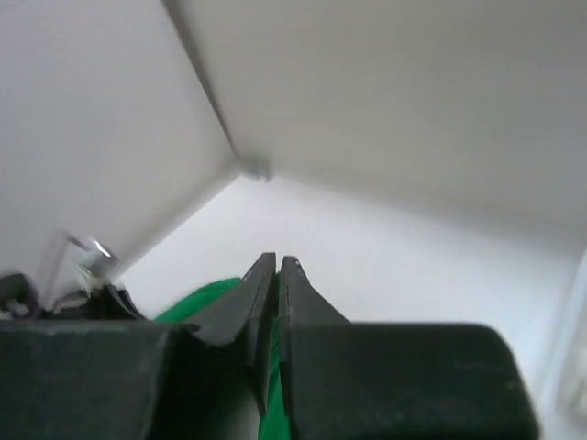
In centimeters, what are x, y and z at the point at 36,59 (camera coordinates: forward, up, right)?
(63.2, 29.6, -45.9)

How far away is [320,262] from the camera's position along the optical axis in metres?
0.651

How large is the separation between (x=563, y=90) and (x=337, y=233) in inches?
15.55

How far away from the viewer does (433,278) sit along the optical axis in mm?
557

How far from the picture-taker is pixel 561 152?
0.499 m

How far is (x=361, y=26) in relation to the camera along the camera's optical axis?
54.0 cm

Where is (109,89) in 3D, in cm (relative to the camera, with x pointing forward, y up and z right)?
(74.2, 28.4, -38.4)

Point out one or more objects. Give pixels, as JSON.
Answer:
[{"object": "green cloth", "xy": [196, 298]}]

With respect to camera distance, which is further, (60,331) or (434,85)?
(434,85)

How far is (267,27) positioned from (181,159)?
1.349 feet

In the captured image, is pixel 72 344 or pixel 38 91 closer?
pixel 72 344

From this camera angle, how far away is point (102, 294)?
464 mm

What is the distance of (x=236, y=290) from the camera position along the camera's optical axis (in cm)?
10.5

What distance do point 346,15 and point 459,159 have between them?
298 millimetres

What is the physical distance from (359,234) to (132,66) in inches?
23.58

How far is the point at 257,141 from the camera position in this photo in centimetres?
95.0

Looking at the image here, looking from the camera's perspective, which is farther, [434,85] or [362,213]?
[362,213]

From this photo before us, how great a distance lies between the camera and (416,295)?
0.546 m
